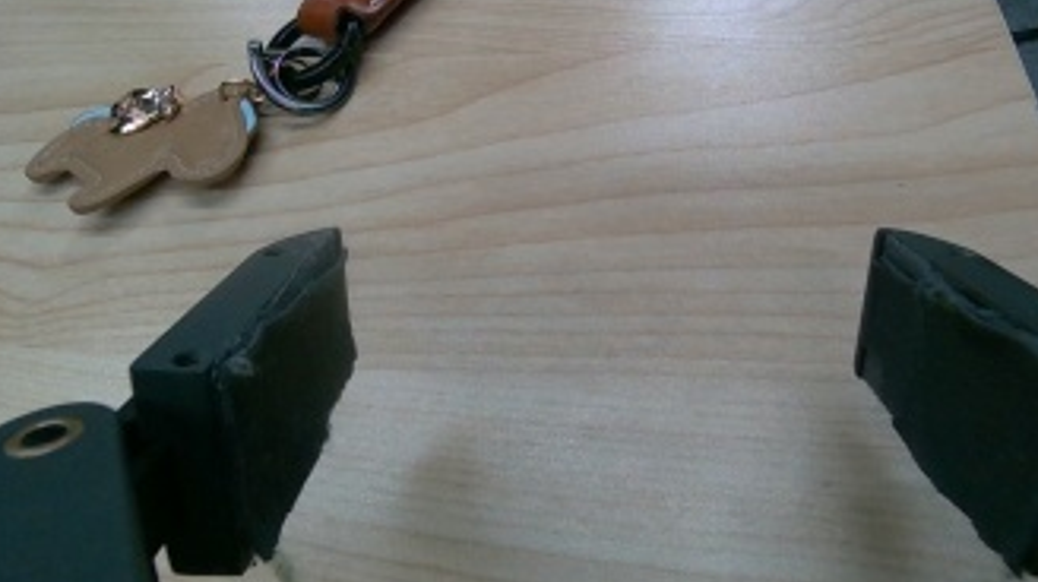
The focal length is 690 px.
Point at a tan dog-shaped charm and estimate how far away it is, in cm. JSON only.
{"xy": [137, 140], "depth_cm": 16.5}
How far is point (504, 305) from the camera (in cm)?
12.9
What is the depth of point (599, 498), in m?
0.107
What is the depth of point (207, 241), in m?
0.149
